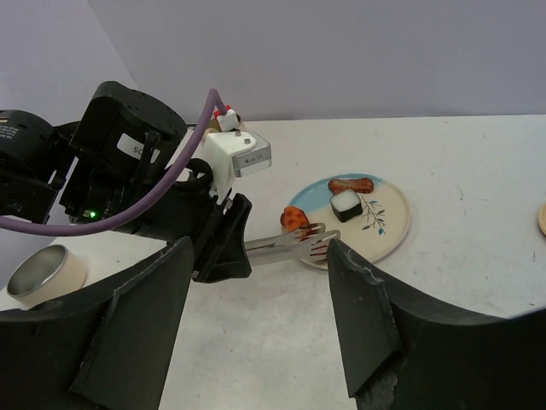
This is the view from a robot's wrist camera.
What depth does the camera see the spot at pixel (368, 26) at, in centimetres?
62.8
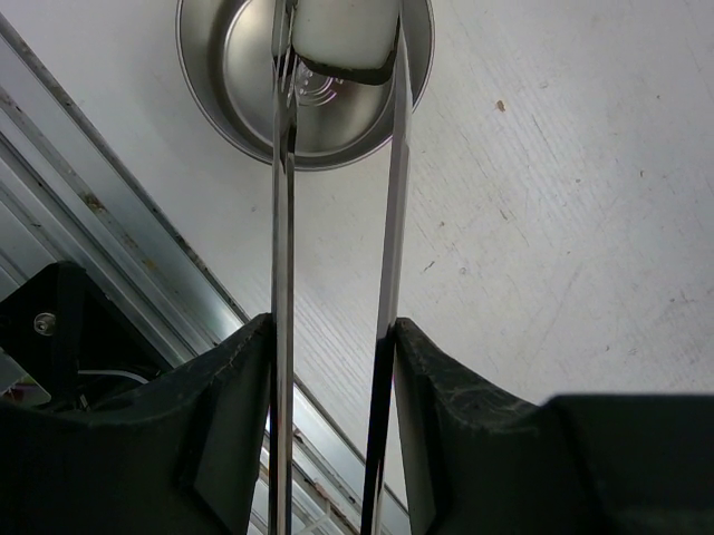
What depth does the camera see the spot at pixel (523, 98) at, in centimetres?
26.8
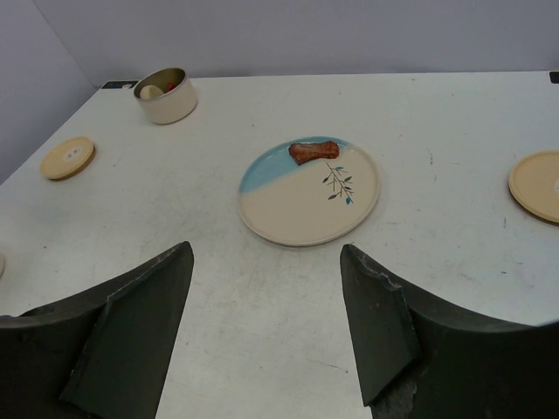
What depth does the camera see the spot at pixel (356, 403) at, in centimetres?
32.3
